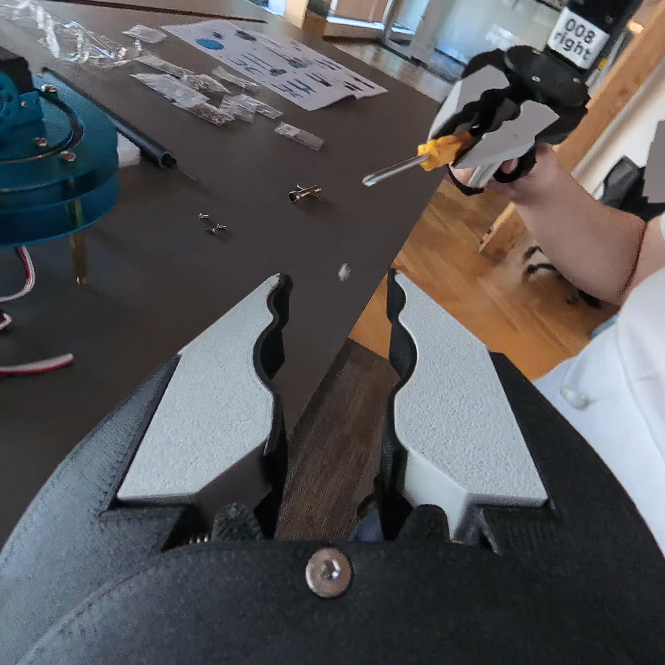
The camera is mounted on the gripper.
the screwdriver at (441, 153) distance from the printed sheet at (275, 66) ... 58.3 centimeters.
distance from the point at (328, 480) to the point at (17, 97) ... 135.1 centimeters.
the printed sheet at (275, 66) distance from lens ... 63.8 centimeters.
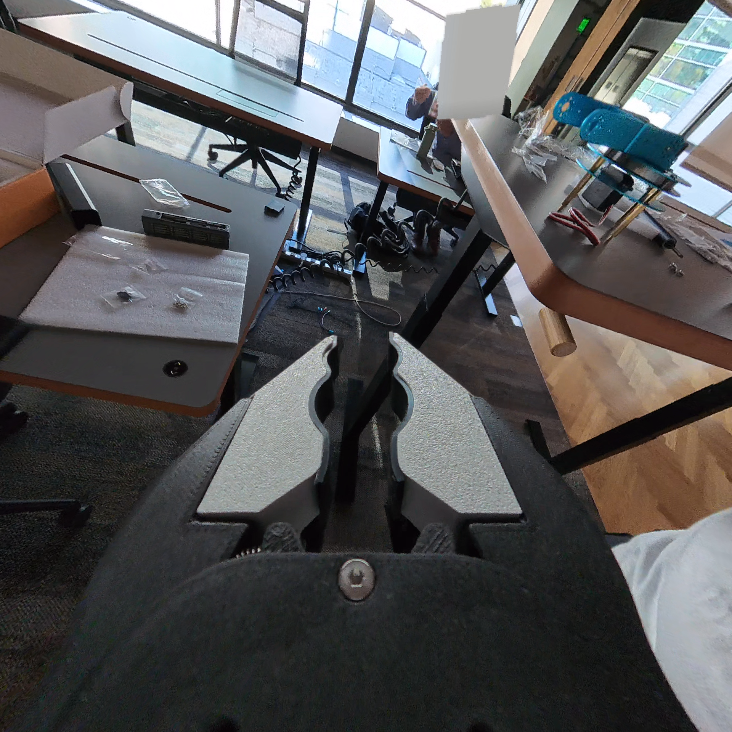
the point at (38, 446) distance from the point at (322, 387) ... 134.1 centimeters.
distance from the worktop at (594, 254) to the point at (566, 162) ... 45.6 centimeters.
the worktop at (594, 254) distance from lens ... 33.0 centimeters.
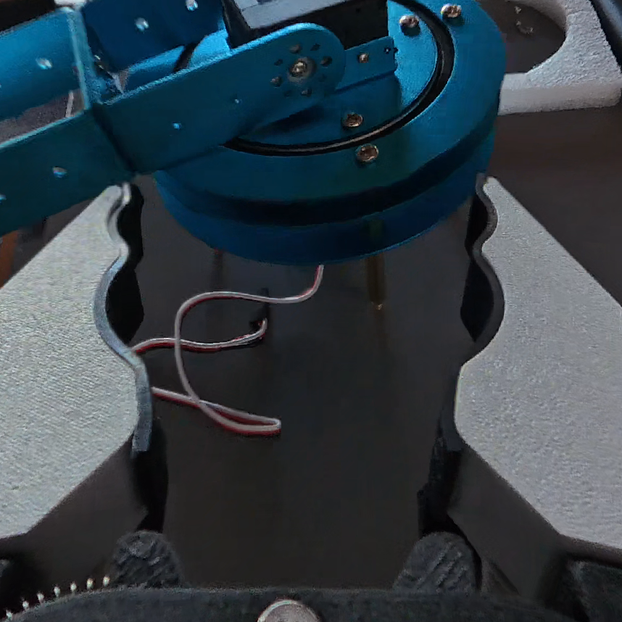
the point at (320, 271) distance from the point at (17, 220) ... 10.2 centimeters.
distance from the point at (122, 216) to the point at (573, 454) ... 8.9 centimeters.
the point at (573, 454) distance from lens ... 7.3 centimeters.
